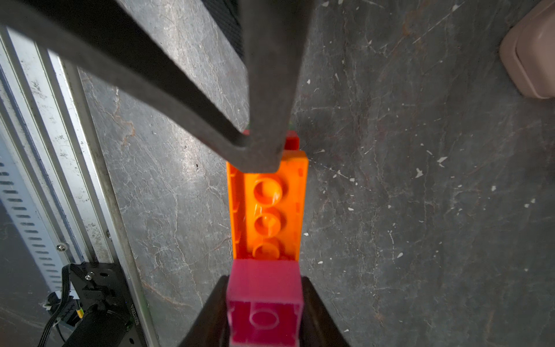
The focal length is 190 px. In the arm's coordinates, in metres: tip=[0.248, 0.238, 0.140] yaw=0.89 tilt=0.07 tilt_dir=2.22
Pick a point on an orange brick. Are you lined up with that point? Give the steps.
Orange brick: pixel (266, 197)
Spot straight below the gripper: (268, 285)
Error right in the picture: about -0.001 m
Error up in the picture: about 0.044 m
Picture right, in the arm's axes = (cos(yaw), sin(yaw)) = (cos(0.89), sin(0.89)) = (0.629, 0.777)
Picture up, in the arm's axes = (-sin(yaw), cos(yaw)) = (-0.777, 0.629)
Move = error right * picture right + error up * picture up = -0.001 * (0.629, 0.777) + 0.044 * (-0.777, 0.629) = (-0.035, 0.027) m
New position = tip + move = (0.248, 0.238) + (-0.035, 0.027) = (0.213, 0.265) m
Distance to move = sqrt((-0.035)^2 + 0.027^2) = 0.044 m
Lined up (within 0.02 m)? 0.044 >= 0.02, so no
